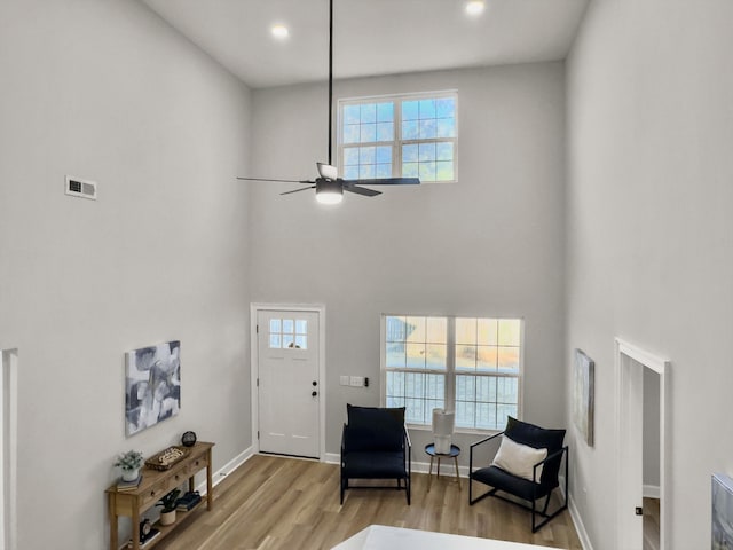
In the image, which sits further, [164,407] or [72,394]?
[164,407]

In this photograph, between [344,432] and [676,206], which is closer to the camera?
[676,206]

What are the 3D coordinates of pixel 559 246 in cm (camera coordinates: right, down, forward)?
(234, -34, 565)

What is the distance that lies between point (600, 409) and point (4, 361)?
4.58 meters

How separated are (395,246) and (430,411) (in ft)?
7.20

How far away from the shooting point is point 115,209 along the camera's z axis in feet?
13.5

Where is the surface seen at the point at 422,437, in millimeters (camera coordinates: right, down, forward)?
(722, 2106, 6047)

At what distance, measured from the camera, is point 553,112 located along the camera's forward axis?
5664 millimetres

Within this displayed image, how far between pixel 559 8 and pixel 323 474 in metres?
5.87

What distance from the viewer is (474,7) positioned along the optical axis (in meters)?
4.54

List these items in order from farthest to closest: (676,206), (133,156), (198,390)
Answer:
(198,390)
(133,156)
(676,206)

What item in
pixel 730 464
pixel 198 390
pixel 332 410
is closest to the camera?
pixel 730 464

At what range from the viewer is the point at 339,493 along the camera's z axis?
5.41m

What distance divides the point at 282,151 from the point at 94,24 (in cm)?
286

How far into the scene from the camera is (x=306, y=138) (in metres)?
6.39

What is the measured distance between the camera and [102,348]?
396 cm

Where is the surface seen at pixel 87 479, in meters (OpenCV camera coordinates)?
(-2.27, 1.66, 3.78)

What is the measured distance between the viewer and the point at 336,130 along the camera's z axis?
6363 mm

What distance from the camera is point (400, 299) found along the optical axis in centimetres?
611

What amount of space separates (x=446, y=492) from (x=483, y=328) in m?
2.01

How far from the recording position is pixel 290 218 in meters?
6.45

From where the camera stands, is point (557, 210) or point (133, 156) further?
point (557, 210)

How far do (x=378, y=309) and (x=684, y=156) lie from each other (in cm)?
424
